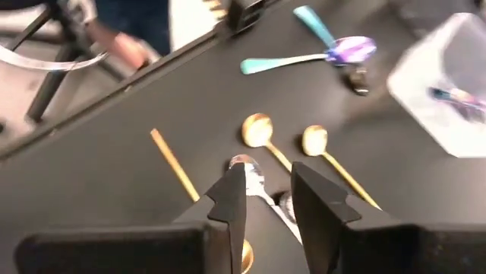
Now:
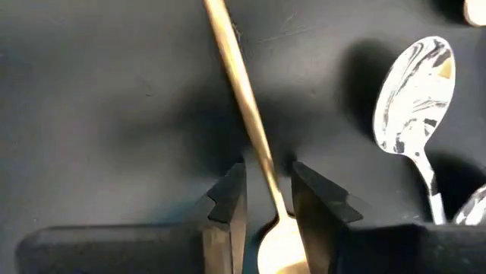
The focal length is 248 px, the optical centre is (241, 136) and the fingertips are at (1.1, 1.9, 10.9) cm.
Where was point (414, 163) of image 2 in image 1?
[262, 197]
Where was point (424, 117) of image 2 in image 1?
[259, 180]
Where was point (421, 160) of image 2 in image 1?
[265, 196]
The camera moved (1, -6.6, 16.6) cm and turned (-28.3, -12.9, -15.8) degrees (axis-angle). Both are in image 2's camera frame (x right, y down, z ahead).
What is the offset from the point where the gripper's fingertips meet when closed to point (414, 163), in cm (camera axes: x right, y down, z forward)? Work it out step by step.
Match in image 1: (262, 197)
Lens distortion: small
With the camera's turn undone = (262, 197) rotated by (28.3, 12.9, 15.8) degrees = (320, 85)
Shift in x = 320 - 414 = -94 px
Pixels from centre = 320 - 241 = 79 px
Depth = (focal length * move right - pixels from centre * move ahead) / shift = (248 * 1 - 79 * 16.6) / (-94) = (248 - 1311.4) / (-94) = -1063.4 / (-94) = 11.3 cm
Right of the camera = (x - centre x) * depth / focal length = (414 - 241) * 11.3 / 248 = 7.9 cm
Down from the camera = (y - centre y) * depth / focal length = (163 - 136) * 11.3 / 248 = 1.2 cm
Offset = (right, down, depth) - fingertips = (7.9, 1.2, 11.3) - (1.1, 1.9, 10.9) = (6.8, -0.7, 0.4) cm
If I closed now, would that point be between the fingertips? no
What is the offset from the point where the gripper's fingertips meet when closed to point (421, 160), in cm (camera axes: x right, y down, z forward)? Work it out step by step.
Match in image 1: (265, 196)
Lens distortion: small
With the camera's turn undone = (265, 196) rotated by (28.3, 12.9, 15.8) degrees = (323, 85)
Shift in x = 323 - 421 = -98 px
Pixels from centre = 323 - 241 = 82 px
Depth = (focal length * move right - pixels from centre * move ahead) / shift = (248 * 1 - 82 * 16.6) / (-98) = (248 - 1361.2) / (-98) = -1113.2 / (-98) = 11.4 cm
Right of the camera = (x - centre x) * depth / focal length = (421 - 241) * 11.4 / 248 = 8.3 cm
Down from the camera = (y - centre y) * depth / focal length = (160 - 136) * 11.4 / 248 = 1.1 cm
Offset = (right, down, depth) - fingertips = (8.3, 1.1, 11.4) - (1.1, 1.9, 10.9) = (7.2, -0.8, 0.5) cm
If I closed now, would that point be between the fingertips? no
